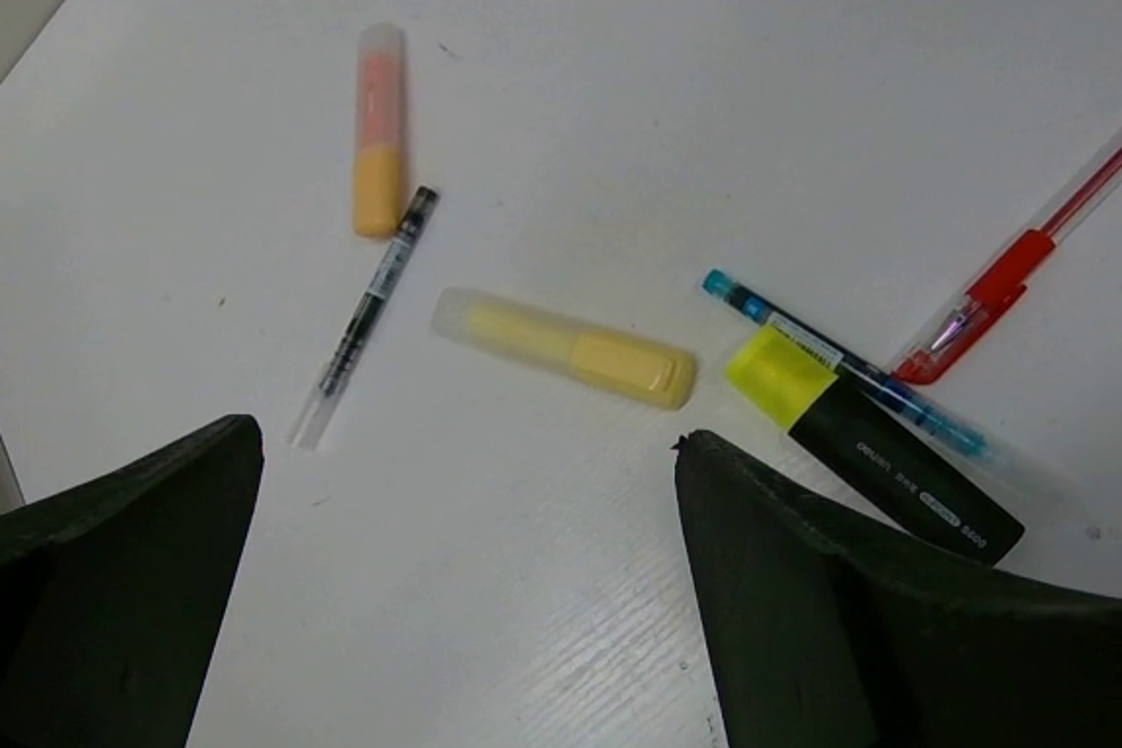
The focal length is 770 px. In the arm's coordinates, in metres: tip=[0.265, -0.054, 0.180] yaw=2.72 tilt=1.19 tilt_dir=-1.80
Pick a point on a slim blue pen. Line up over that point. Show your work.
Slim blue pen: at (940, 427)
Where the gripper would land: (676, 505)
Error right in the image ≈ 0.092 m
Error up in the image ≈ 0.022 m
Image right, in the arm's axes = (cos(yaw), sin(yaw)) = (cos(2.72), sin(2.72)) = (-0.912, 0.409)
Image up, in the arm's axes = (-sin(yaw), cos(yaw)) = (-0.409, -0.912)
Move = error right × image right + error up × image up = 0.092 × (-0.912, 0.409) + 0.022 × (-0.409, -0.912) = (-0.093, 0.018) m
Target = tip + move = (0.265, -0.054) + (-0.093, 0.018) = (0.172, -0.036) m
Distance to move = √((-0.093)² + 0.018²) = 0.095 m
Already lined up (within 0.02 m)? 0.095 ≥ 0.02, so no
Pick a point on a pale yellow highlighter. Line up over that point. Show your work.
Pale yellow highlighter: at (622, 364)
Where the gripper would land: (676, 505)
Error right in the image ≈ -0.014 m
Error up in the image ≈ 0.053 m
Image right, in the arm's axes = (cos(yaw), sin(yaw)) = (cos(2.72), sin(2.72)) = (-0.912, 0.409)
Image up, in the arm's axes = (-sin(yaw), cos(yaw)) = (-0.409, -0.912)
Move = error right × image right + error up × image up = -0.014 × (-0.912, 0.409) + 0.053 × (-0.409, -0.912) = (-0.009, -0.054) m
Target = tip + move = (0.265, -0.054) + (-0.009, -0.054) = (0.256, -0.108) m
Distance to move = √((-0.009)² + (-0.054)²) = 0.055 m
Already lined up (within 0.02 m)? 0.055 ≥ 0.02, so no
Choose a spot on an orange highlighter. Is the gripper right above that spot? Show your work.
Orange highlighter: at (379, 114)
Where the gripper would land: (676, 505)
Error right in the image ≈ -0.133 m
Error up in the image ≈ 0.194 m
Image right, in the arm's axes = (cos(yaw), sin(yaw)) = (cos(2.72), sin(2.72)) = (-0.912, 0.409)
Image up, in the arm's axes = (-sin(yaw), cos(yaw)) = (-0.409, -0.912)
Move = error right × image right + error up × image up = -0.133 × (-0.912, 0.409) + 0.194 × (-0.409, -0.912) = (0.042, -0.231) m
Target = tip + move = (0.265, -0.054) + (0.042, -0.231) = (0.307, -0.285) m
Distance to move = √(0.042² + (-0.231)²) = 0.235 m
Lined up (within 0.02 m)? 0.235 ≥ 0.02, so no
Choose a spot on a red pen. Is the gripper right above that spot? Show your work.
Red pen: at (997, 289)
Where the gripper would land: (676, 505)
Error right in the image ≈ 0.116 m
Error up in the image ≈ 0.067 m
Image right, in the arm's axes = (cos(yaw), sin(yaw)) = (cos(2.72), sin(2.72)) = (-0.912, 0.409)
Image up, in the arm's axes = (-sin(yaw), cos(yaw)) = (-0.409, -0.912)
Move = error right × image right + error up × image up = 0.116 × (-0.912, 0.409) + 0.067 × (-0.409, -0.912) = (-0.133, -0.014) m
Target = tip + move = (0.265, -0.054) + (-0.133, -0.014) = (0.132, -0.068) m
Distance to move = √((-0.133)² + (-0.014)²) = 0.134 m
Lined up (within 0.02 m)? 0.134 ≥ 0.02, so no
